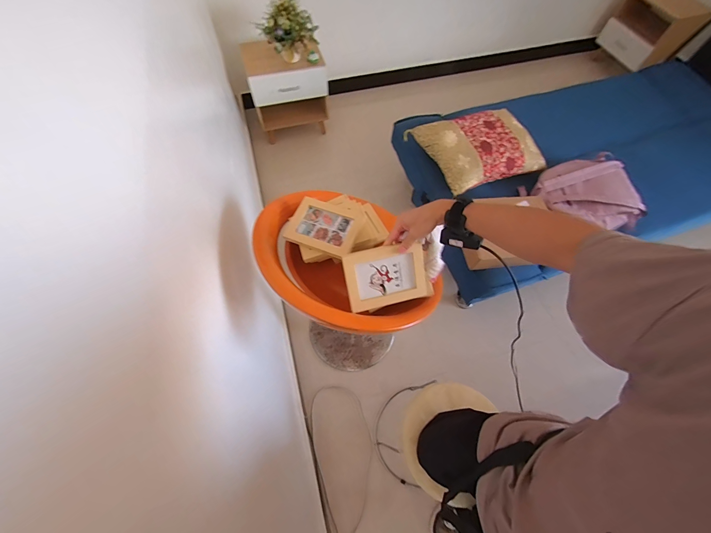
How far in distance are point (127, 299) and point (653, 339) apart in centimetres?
60.9

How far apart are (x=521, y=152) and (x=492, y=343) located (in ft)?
2.717

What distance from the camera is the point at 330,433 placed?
1.201m

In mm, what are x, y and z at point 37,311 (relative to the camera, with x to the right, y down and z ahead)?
(-401, 57, 387)

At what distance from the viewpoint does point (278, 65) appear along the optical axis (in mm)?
1520

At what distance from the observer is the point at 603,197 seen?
1273 mm

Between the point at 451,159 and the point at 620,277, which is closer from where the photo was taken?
the point at 620,277

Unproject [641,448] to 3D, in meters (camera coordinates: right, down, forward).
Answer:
(0.202, 0.129, 0.217)

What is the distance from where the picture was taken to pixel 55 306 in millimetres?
404

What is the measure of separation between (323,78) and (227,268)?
1398mm

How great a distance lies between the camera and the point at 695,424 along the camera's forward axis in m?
0.185

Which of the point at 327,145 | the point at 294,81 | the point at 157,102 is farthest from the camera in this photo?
the point at 327,145

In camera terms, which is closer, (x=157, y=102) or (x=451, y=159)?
(x=157, y=102)

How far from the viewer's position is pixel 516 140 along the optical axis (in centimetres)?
132.4

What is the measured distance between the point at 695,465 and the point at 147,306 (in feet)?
1.966

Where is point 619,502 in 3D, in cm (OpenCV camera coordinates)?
(19.0, 17.0, 22.0)

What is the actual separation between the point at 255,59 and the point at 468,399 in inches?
68.17

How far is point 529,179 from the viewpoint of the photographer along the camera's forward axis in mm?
1372

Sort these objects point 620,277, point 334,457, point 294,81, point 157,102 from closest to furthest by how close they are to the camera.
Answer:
point 620,277 → point 157,102 → point 334,457 → point 294,81

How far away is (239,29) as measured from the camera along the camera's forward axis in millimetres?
1727

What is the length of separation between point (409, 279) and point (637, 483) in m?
0.436

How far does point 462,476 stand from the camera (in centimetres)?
64.7

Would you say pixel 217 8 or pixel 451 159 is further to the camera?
pixel 217 8
